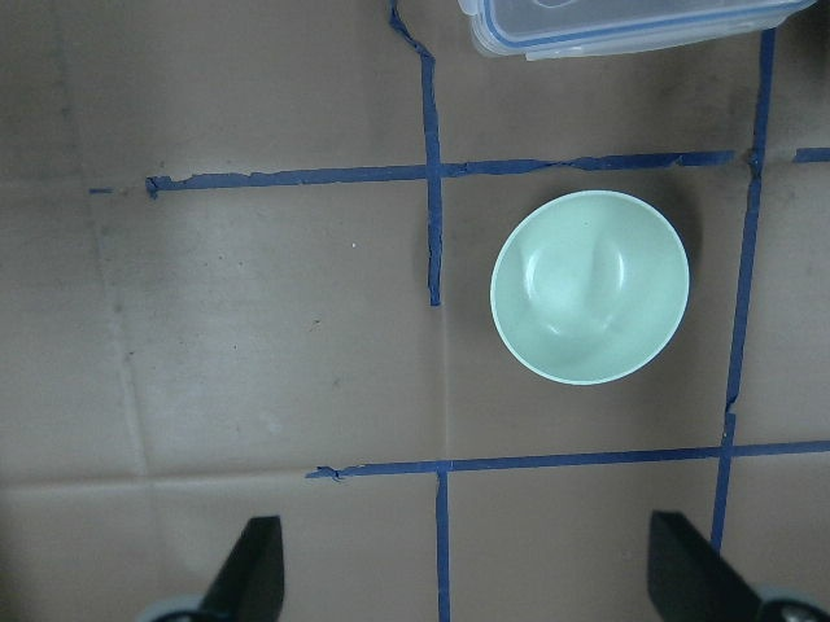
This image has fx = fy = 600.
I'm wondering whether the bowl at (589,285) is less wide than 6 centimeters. no
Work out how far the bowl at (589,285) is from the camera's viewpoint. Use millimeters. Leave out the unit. 458
